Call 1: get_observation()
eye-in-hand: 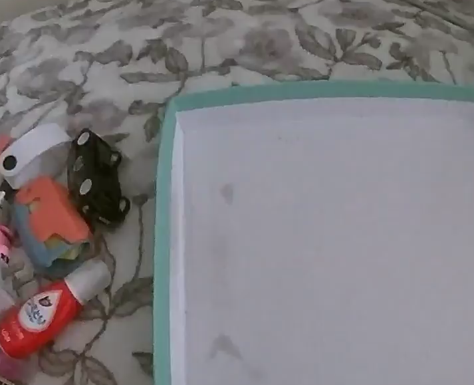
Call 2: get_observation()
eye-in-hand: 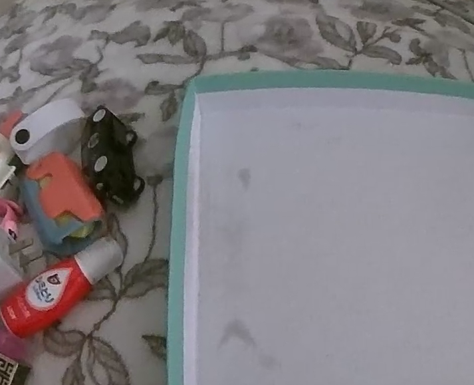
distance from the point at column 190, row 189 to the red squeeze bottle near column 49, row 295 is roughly four inches
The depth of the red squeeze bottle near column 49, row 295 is eight inches.
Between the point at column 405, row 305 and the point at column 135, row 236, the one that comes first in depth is the point at column 405, row 305.
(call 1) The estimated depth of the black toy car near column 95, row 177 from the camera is nine inches.
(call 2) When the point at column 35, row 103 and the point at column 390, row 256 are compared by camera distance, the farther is the point at column 35, row 103.
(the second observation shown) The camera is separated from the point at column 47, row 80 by thirteen inches.
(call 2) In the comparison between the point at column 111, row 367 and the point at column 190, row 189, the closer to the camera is the point at column 111, row 367.
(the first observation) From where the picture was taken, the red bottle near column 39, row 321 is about eight inches away.
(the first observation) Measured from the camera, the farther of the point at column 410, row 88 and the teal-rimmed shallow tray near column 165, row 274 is the point at column 410, row 88.
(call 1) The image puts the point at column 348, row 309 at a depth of eight inches.
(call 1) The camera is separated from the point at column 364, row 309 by eight inches.
